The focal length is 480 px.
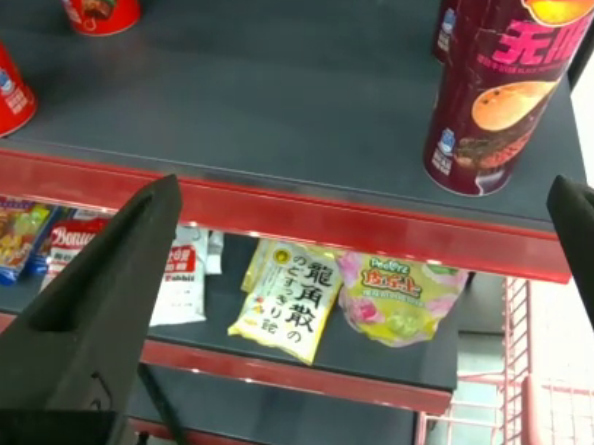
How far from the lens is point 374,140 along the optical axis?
0.370m

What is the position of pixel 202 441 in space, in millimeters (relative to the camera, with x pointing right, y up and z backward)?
(-204, -474, -1056)

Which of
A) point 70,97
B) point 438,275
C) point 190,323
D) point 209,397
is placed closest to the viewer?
point 70,97

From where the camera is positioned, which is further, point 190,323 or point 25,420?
point 190,323

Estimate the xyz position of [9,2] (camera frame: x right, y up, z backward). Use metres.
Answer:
(-0.300, 0.231, -0.506)

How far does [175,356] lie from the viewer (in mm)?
749

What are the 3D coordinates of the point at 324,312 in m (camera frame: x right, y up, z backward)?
(0.042, -0.137, -0.722)

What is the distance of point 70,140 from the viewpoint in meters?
0.378

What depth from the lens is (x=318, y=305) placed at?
2.382 feet

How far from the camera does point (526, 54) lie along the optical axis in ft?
0.769

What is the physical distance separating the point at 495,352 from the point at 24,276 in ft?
3.467

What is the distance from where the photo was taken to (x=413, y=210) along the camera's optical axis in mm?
333

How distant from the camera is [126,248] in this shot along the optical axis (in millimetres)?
94

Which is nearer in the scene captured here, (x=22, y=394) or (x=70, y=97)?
(x=22, y=394)

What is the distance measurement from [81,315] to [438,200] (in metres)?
0.287

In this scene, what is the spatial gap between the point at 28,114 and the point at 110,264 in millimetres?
362

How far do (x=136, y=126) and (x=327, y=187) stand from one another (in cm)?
16.5

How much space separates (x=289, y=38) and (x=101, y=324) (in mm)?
423

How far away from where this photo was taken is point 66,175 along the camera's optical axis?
377 mm

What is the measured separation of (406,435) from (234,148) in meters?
0.855

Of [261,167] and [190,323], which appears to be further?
[190,323]

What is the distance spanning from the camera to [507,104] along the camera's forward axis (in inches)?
10.39

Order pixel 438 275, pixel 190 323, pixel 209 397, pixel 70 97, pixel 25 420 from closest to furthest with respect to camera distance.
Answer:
pixel 25 420, pixel 70 97, pixel 438 275, pixel 190 323, pixel 209 397
